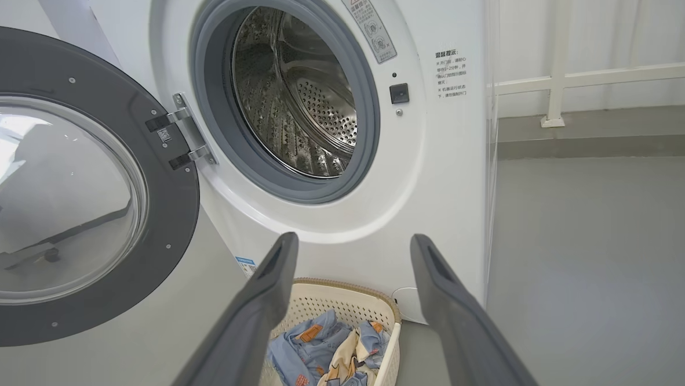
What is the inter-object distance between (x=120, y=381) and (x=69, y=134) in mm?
549

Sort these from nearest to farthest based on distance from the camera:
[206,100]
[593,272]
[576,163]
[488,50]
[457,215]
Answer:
[488,50], [457,215], [206,100], [593,272], [576,163]

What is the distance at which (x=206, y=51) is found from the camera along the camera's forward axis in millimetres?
407

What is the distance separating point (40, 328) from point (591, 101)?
4.979 ft

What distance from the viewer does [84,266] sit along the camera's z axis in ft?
1.407

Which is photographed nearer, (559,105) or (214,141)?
(214,141)

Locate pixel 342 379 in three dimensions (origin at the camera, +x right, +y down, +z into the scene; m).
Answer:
(0.000, 0.281, 0.424)

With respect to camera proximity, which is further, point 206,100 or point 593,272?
point 593,272

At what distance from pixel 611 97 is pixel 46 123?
1437 millimetres

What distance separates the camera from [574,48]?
0.846m

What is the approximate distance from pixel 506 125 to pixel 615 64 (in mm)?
343

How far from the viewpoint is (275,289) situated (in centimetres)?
7.5

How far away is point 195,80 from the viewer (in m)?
0.441

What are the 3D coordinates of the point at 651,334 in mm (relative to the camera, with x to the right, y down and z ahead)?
(489, 224, 417)

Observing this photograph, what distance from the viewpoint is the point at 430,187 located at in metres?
0.355

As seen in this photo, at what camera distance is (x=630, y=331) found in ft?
1.418

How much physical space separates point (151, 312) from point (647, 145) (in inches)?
58.80

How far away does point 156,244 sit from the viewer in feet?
1.569

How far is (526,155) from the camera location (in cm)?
95.0

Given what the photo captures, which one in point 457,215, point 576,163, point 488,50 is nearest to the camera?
point 488,50

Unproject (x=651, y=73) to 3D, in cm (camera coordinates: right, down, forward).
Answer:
(88.4, -34.3, 76.2)

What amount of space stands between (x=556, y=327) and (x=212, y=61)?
0.709 m

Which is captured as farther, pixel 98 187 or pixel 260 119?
pixel 260 119
